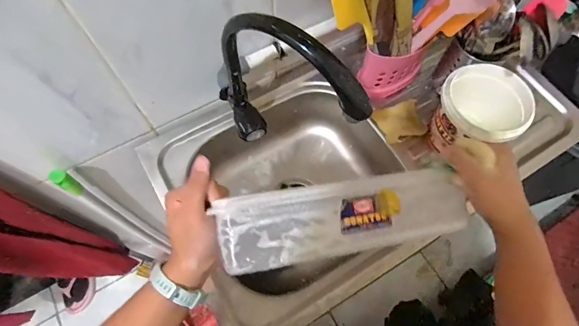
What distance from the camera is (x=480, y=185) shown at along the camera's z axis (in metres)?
0.344

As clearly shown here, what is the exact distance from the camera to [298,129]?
71.1 cm

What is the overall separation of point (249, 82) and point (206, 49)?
5.78 inches

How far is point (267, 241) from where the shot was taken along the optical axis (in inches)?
12.46

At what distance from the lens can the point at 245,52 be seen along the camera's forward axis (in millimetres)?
556

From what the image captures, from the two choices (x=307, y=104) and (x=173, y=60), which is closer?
(x=173, y=60)

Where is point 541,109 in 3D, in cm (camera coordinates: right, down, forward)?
(47.5, -10.1, 65.4)

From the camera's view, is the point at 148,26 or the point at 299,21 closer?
the point at 148,26

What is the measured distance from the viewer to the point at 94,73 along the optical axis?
0.442m

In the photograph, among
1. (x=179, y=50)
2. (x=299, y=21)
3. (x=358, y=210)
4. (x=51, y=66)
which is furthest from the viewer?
(x=299, y=21)

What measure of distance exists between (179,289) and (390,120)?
0.455m

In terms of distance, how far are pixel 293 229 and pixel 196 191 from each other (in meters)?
0.097

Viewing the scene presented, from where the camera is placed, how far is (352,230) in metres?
0.334

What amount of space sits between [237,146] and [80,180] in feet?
0.931

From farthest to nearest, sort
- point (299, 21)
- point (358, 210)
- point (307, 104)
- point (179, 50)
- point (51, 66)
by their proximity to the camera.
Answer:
point (307, 104) → point (299, 21) → point (179, 50) → point (51, 66) → point (358, 210)

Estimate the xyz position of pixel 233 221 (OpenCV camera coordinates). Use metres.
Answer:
(-0.050, 0.053, 0.315)

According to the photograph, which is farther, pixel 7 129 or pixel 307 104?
pixel 307 104

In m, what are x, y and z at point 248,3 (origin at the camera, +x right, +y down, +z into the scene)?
(-0.057, -0.221, 0.481)

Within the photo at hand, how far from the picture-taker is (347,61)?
0.700 m

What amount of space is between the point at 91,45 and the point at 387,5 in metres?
0.363

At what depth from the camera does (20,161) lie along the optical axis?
20.61 inches

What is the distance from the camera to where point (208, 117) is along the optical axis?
616mm

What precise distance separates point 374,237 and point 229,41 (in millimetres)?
266
